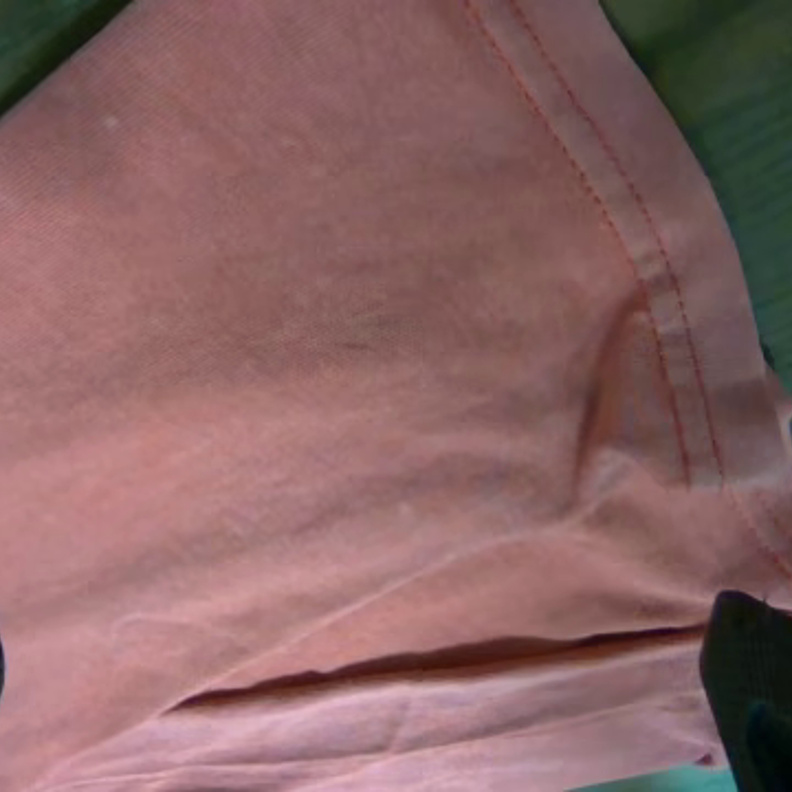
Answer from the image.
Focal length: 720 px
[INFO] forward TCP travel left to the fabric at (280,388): 0.08 meters
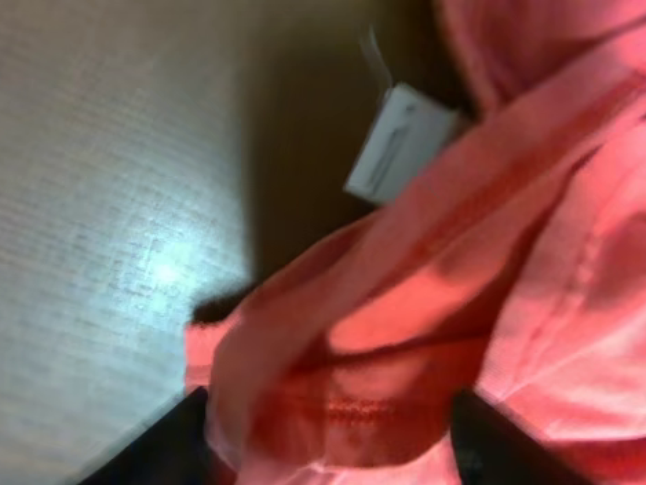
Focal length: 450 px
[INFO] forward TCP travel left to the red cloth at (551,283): 0.03 meters
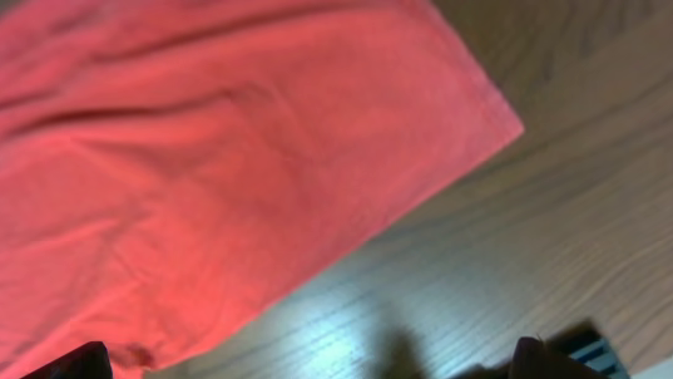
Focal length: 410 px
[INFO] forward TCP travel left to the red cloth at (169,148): 0.30 meters
